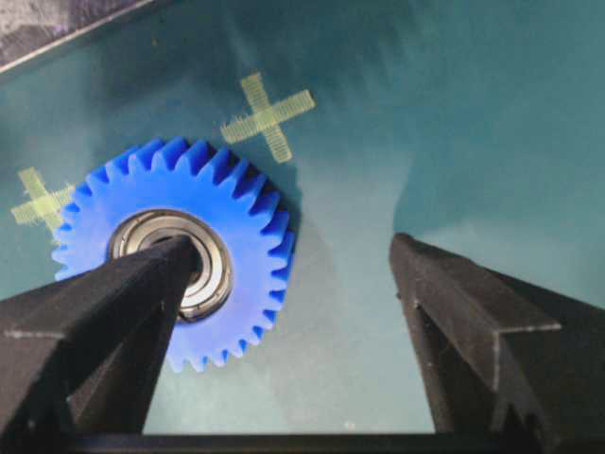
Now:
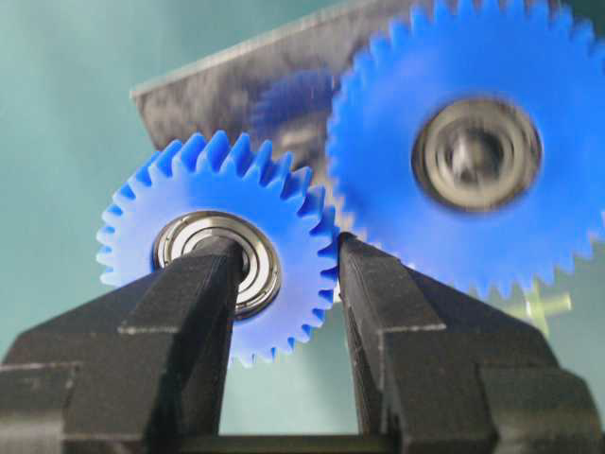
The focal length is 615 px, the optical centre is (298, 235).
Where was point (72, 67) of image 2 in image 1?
out of view
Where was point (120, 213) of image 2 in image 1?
moved
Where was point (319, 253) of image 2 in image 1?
moved
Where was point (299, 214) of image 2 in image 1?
moved
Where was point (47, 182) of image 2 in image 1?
out of view
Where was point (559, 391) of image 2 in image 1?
on the gripper
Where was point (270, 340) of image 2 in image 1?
moved
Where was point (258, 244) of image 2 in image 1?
moved
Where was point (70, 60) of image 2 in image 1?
out of view
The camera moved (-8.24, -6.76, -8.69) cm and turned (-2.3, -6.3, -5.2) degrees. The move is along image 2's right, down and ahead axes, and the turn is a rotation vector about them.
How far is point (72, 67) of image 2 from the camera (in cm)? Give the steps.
Same point in image 1: out of view, so can't triangulate
Depth by eye ≈ 25.1 cm
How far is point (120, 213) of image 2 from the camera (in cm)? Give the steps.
Same point in image 1: it moved, so can't triangulate
Depth by eye ≈ 16.4 cm
